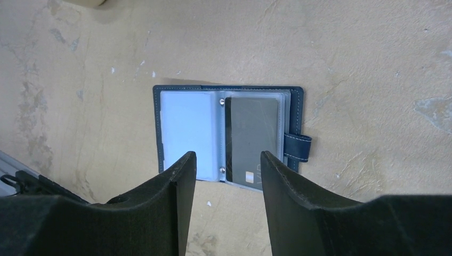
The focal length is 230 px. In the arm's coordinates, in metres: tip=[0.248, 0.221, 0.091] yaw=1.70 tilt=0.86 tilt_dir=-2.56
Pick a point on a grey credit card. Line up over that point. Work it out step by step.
Grey credit card: pixel (251, 112)
Where the gripper would land: (261, 139)
Offset right in the picture ≈ -0.009 m
Offset up in the picture ≈ 0.024 m
Picture right, in the arm's axes = (cos(yaw), sin(yaw)) = (cos(1.70), sin(1.70)) = (-0.129, 0.992)
Picture up, in the arm's axes = (-sin(yaw), cos(yaw)) = (-0.992, -0.129)
Move = offset right * picture right + offset up * picture up = -0.009 * (-0.129, 0.992) + 0.024 * (-0.992, -0.129) = (-0.023, -0.012) m
Goal = tip + move = (0.248, 0.221) + (-0.023, -0.012) = (0.225, 0.209) m
Length of the move = sqrt((-0.023)^2 + (-0.012)^2) = 0.026 m
Lined up to begin with (within 0.02 m)? 0.026 >= 0.02, so no
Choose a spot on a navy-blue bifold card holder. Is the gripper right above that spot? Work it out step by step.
Navy-blue bifold card holder: pixel (226, 122)
Where the gripper would land: (261, 139)
Offset right in the picture ≈ -0.036 m
Offset up in the picture ≈ 0.014 m
Picture right, in the arm's axes = (cos(yaw), sin(yaw)) = (cos(1.70), sin(1.70)) = (-0.129, 0.992)
Picture up, in the arm's axes = (-sin(yaw), cos(yaw)) = (-0.992, -0.129)
Move = offset right * picture right + offset up * picture up = -0.036 * (-0.129, 0.992) + 0.014 * (-0.992, -0.129) = (-0.009, -0.038) m
Goal = tip + move = (0.248, 0.221) + (-0.009, -0.038) = (0.239, 0.183) m
Length of the move = sqrt((-0.009)^2 + (-0.038)^2) = 0.039 m
Lined up (within 0.02 m)? 0.039 >= 0.02, so no
